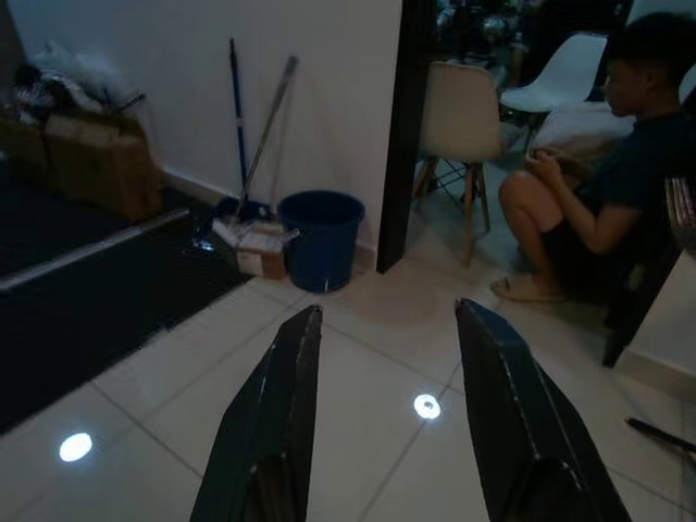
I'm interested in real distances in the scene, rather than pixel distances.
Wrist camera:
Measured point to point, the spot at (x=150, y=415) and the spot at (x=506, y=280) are 111.8 centimeters apart.
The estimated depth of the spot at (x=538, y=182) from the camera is 130.9 centimeters.
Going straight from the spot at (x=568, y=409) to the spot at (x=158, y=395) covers 114.6 centimeters.
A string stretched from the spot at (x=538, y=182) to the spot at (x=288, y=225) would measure 74.6 centimeters.
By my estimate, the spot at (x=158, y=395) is 105.9 centimeters from the camera.
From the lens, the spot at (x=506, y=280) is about 148.0 centimeters away.
